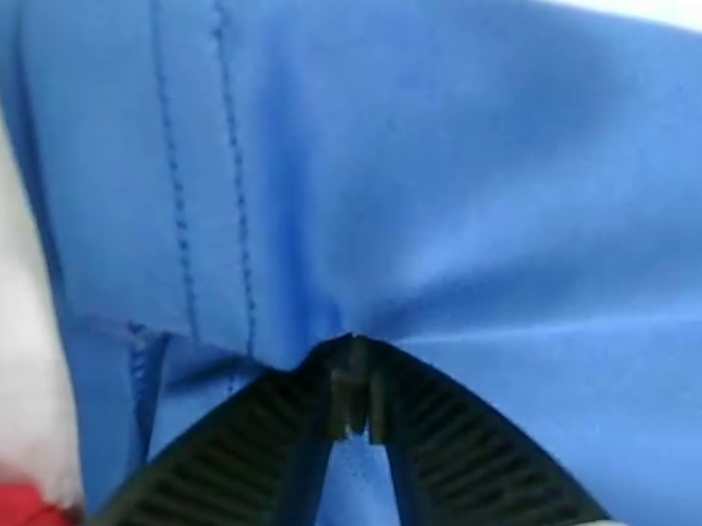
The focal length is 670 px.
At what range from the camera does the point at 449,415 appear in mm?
99

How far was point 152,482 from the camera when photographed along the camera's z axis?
90 millimetres

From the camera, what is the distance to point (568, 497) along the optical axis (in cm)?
8.4

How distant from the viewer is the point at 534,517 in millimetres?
82

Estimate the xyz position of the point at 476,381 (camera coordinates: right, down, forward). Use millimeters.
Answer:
(26, 24, 137)

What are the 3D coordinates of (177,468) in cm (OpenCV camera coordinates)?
(-2.3, 2.7, 9.2)

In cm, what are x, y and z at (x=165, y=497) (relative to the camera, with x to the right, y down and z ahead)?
(-2.3, 3.0, 8.7)

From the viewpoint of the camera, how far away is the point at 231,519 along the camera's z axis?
84 millimetres

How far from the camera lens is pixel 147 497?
0.087 meters

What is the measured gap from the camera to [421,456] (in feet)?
0.303

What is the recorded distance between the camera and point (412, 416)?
0.100 metres

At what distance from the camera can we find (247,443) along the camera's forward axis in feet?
0.314
